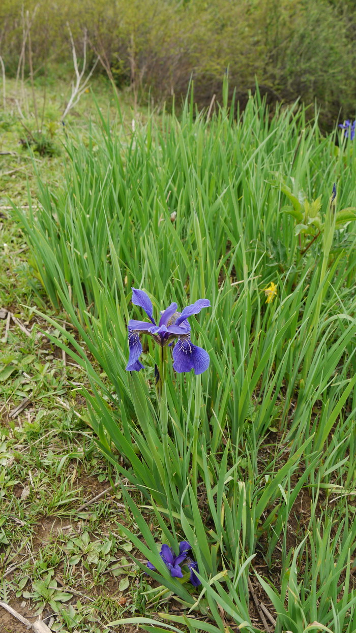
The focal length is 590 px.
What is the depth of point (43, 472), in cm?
73.3
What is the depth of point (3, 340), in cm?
92.4
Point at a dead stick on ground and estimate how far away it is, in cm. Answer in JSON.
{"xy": [97, 497], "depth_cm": 71.0}
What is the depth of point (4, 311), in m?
0.999
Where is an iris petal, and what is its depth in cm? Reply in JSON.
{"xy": [189, 357], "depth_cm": 54.5}
